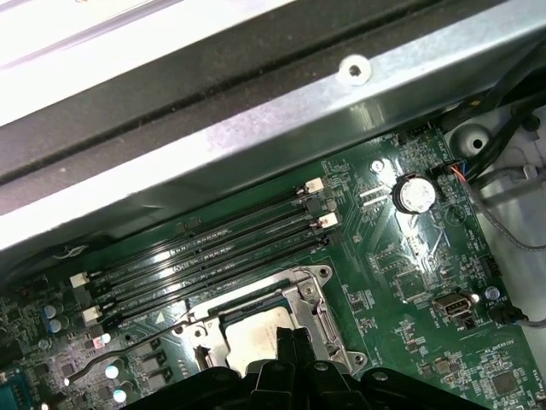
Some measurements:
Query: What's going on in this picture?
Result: A black gripper is held over a green computer motherboard sitting inside a metal case.
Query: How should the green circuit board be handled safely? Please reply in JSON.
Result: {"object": "green circuit board", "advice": ["disconnect the power first", "ground yourself against static", "hold it by the edges", "avoid bending it"]}
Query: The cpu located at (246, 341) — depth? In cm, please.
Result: 19.4
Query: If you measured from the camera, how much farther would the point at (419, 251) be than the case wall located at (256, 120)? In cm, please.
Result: 14.5
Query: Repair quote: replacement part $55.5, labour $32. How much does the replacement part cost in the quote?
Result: $55.5
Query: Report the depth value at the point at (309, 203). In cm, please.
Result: 18.1
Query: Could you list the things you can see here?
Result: I can see a green circuit board, long black memory slots, a processor socket, a round battery, some cables, metal case parts and a black gripper.
